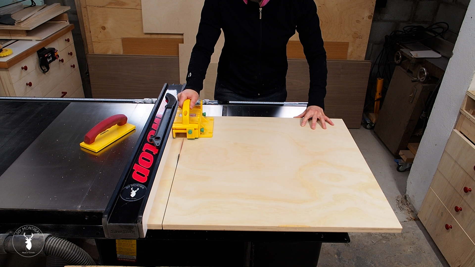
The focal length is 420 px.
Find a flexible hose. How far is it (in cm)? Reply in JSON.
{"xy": [67, 252], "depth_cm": 132.7}
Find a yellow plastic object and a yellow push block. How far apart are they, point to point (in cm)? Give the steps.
Yellow plastic object: at (108, 137), depth: about 163.4 cm
Yellow push block: at (193, 122), depth: about 175.7 cm
Offset in the image plane: about 31.8 cm
Depth offset = 175.7 - 163.4 = 12.3 cm
Straight-line distance = sqrt(offset in the image plane^2 + depth offset^2) = sqrt(31.8^2 + 12.3^2) = 34.1 cm
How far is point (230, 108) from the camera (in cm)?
202.3
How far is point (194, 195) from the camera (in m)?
1.442
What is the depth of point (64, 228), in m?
1.365
